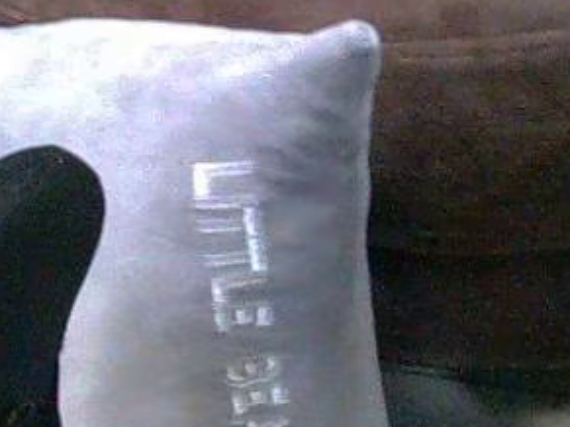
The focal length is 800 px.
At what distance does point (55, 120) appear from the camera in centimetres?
33.0

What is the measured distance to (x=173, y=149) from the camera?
311 mm

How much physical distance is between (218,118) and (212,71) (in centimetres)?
1.9

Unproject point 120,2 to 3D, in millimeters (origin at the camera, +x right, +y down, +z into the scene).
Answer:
(-87, -111, 412)

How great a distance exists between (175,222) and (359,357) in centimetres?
11.9

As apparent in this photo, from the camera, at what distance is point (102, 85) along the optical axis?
32.4 cm

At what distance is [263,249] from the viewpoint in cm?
32.5

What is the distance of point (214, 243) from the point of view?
0.32 m

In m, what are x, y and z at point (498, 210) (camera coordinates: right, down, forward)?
(0.110, -0.002, 0.412)

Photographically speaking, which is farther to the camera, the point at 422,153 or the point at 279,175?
the point at 422,153

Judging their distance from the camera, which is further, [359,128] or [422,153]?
[422,153]

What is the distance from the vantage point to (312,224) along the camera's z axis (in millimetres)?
326

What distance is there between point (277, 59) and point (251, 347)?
0.408 ft

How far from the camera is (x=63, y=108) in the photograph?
329 mm

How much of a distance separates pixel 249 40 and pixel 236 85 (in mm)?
22

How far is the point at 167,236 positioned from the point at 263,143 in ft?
0.18

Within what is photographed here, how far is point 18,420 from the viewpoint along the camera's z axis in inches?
3.02

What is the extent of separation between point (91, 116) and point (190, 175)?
0.165 ft

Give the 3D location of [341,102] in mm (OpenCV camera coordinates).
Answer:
(22, -42, 301)

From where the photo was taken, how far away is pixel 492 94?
1.148ft
